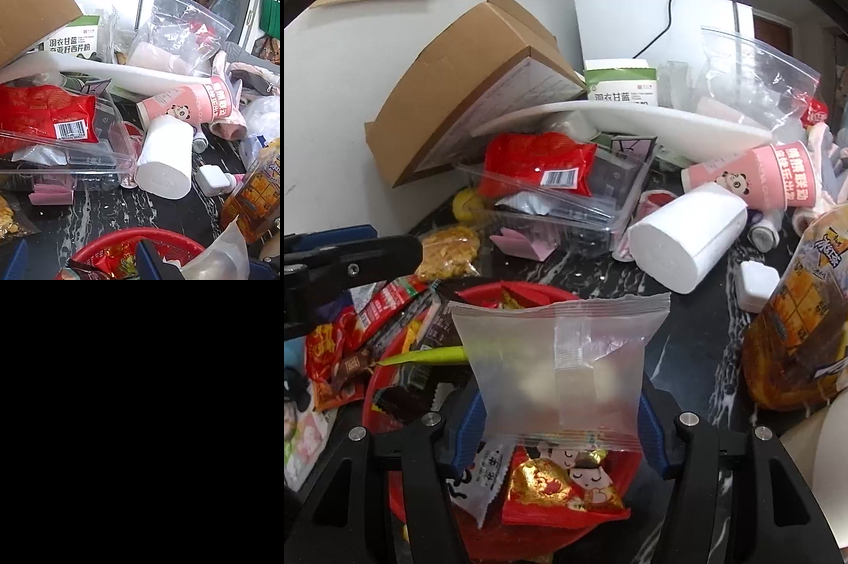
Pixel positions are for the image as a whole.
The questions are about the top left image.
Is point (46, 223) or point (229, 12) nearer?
point (46, 223)

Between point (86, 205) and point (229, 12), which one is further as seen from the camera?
point (229, 12)

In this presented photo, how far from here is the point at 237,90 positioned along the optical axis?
0.545m

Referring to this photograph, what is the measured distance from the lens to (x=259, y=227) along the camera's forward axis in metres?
0.258

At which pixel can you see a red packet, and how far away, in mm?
[42,112], 282 mm

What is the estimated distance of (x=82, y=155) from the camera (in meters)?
0.288

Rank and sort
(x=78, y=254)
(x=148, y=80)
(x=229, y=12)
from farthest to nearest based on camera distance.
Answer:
(x=229, y=12) > (x=148, y=80) > (x=78, y=254)

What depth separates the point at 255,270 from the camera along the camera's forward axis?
0.522 feet

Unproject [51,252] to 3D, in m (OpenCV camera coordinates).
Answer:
(-0.094, 0.122, 0.217)

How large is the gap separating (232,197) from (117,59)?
1.285 feet

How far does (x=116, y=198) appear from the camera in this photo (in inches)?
12.06

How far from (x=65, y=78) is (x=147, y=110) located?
154 millimetres

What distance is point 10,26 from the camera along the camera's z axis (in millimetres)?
157

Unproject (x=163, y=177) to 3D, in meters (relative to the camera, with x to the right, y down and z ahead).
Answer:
(0.032, 0.048, 0.307)

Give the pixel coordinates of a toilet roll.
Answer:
(167,161)

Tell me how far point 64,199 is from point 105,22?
391 millimetres

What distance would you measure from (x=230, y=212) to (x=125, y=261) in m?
0.185

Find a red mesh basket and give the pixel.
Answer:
[174,240]

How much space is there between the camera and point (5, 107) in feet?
0.821

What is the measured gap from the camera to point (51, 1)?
0.167 metres
